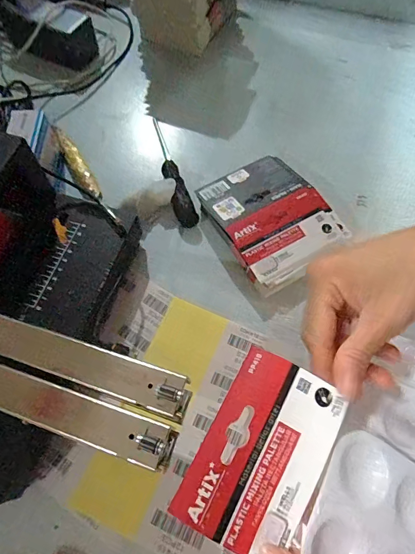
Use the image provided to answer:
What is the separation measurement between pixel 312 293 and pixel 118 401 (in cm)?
13.7

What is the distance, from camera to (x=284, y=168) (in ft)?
1.332

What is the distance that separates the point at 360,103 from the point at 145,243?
34.6 cm

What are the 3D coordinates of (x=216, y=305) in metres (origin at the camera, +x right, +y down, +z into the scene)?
(0.009, 0.029, 0.369)

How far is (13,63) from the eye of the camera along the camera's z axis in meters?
0.521

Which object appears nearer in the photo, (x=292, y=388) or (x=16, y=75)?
(x=292, y=388)

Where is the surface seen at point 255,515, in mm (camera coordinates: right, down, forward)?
(25, 124, 188)

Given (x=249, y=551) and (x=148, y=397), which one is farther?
(x=148, y=397)

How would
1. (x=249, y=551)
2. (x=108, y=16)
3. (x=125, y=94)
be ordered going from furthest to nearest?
(x=108, y=16), (x=125, y=94), (x=249, y=551)

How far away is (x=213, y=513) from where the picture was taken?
0.604 ft

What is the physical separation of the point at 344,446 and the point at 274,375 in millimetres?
57

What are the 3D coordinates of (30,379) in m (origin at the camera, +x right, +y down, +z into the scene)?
(-0.114, 0.066, 0.231)

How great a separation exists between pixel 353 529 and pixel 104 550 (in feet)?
0.634

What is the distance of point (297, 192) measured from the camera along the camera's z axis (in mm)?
388

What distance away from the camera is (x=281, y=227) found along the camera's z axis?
0.370m

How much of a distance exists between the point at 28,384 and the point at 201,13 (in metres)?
0.518

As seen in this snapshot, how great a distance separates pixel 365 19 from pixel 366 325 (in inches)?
22.50

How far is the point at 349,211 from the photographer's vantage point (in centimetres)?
41.9

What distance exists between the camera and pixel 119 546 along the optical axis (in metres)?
0.280

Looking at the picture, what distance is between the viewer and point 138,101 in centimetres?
49.1

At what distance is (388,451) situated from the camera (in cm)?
21.7

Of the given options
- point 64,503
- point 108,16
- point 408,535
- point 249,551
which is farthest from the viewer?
point 108,16

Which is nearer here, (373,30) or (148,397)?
(148,397)
